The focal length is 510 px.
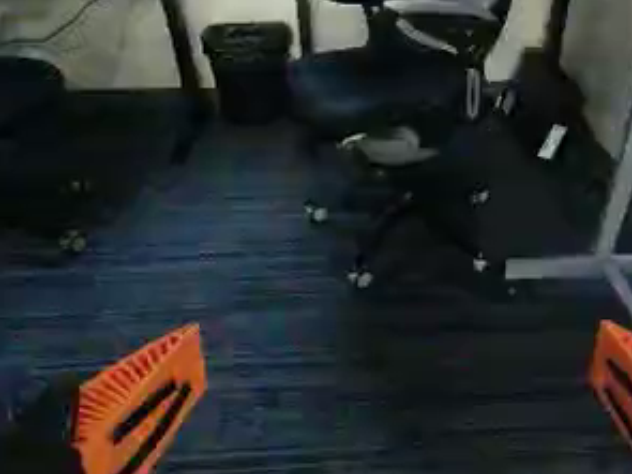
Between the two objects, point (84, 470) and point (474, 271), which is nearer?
point (84, 470)

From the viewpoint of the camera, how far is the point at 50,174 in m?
2.154

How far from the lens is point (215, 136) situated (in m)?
2.359

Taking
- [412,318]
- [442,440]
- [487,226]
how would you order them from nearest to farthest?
[442,440] → [412,318] → [487,226]

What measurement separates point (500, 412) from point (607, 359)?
3.589ft

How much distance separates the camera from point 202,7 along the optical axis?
7.747 ft

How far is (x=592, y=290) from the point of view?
4.516 ft

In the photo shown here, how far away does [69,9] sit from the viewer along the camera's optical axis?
243.0cm

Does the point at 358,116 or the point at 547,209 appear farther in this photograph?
the point at 547,209

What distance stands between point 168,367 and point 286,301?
4.325 feet

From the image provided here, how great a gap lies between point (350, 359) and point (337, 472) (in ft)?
0.956

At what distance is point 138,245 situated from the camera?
5.743 feet

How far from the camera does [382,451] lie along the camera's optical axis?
3.584ft

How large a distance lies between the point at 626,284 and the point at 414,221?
27.11 inches

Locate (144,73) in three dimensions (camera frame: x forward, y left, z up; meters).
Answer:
(2.597, 0.819, 0.798)

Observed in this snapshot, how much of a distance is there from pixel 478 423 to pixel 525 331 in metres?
0.315

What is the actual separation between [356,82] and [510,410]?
0.888 m

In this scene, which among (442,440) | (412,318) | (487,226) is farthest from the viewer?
(487,226)

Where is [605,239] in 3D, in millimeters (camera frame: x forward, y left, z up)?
(1292, -787, -6)

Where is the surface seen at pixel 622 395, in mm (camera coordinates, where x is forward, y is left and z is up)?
(145, -93, -48)

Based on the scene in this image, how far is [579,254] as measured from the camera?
1.496 metres

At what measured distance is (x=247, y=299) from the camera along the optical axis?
4.927 feet
